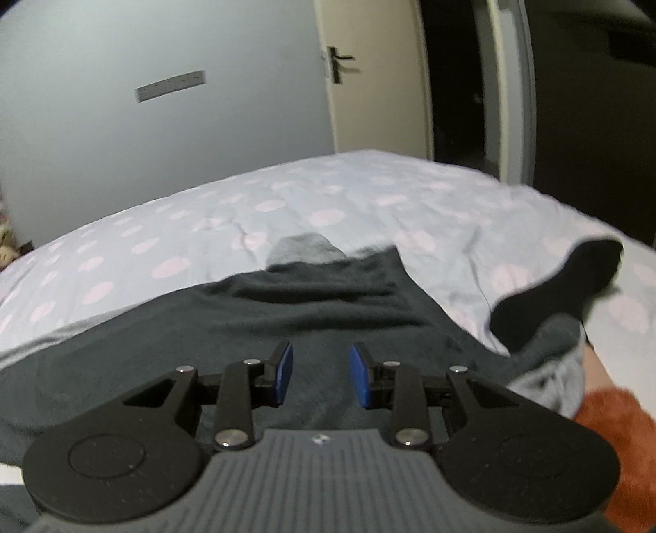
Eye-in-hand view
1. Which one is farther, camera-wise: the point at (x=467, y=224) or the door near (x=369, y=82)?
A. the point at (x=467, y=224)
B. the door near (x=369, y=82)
B
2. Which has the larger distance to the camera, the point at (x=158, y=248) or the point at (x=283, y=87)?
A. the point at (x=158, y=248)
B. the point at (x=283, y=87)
B
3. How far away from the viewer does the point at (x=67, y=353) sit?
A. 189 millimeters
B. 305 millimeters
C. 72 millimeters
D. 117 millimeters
B
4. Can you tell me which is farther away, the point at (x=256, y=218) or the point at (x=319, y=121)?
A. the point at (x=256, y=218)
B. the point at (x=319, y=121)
B
